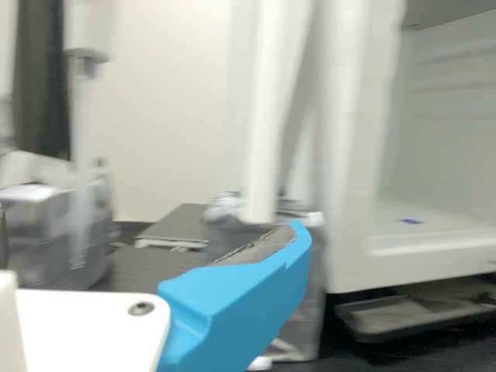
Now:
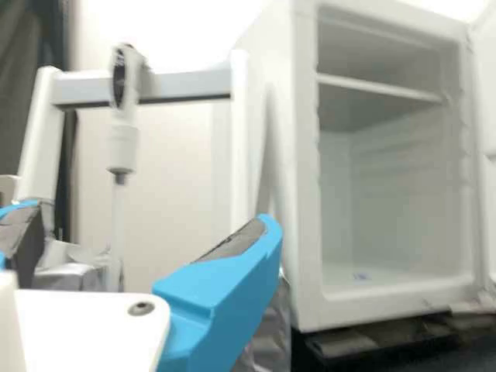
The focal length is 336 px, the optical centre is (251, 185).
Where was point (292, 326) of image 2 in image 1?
[324, 286]
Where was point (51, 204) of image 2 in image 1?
[7, 101]
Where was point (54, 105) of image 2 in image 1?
out of view
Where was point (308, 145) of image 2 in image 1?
[381, 28]
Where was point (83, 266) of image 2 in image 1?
[47, 190]
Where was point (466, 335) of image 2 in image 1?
out of view
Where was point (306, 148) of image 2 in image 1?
[376, 33]
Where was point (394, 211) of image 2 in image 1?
[461, 142]
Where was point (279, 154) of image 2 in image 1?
[330, 44]
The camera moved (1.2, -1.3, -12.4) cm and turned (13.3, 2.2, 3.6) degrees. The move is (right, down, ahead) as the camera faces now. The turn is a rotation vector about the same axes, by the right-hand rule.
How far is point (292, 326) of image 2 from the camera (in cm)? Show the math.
In image 1: (324, 286)
Lens distortion: small
Corrected for the turn = (324, 286) rotated by (-13.3, -2.2, -3.6) degrees = (327, 373)
Disparity in y = 373 - 326 = 47 px
Pixels from centre = 373 - 185 = 188 px
Depth = (focal length * move down - pixels from centre * move ahead) / disparity = (336 * (-1.3) - 188 * (-12.4)) / 47 = (-436.8 - (-2331.2)) / 47 = 1894.4 / 47 = 40.3 cm
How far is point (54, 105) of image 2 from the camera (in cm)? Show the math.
In image 1: out of view, so can't triangulate
Estimated depth: about 44.1 cm
